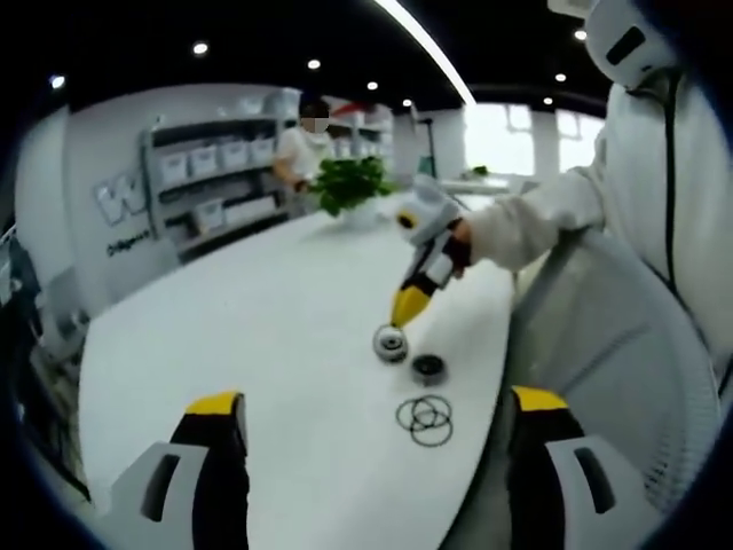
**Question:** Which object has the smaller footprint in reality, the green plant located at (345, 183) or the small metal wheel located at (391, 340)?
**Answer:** small metal wheel

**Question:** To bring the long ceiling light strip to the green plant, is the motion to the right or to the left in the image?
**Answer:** left

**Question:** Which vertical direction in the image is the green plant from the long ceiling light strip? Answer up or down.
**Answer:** down

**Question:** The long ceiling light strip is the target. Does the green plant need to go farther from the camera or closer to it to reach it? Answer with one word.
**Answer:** farther

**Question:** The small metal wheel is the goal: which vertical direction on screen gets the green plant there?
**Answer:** down

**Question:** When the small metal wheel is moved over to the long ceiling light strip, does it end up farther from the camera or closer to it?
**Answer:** farther

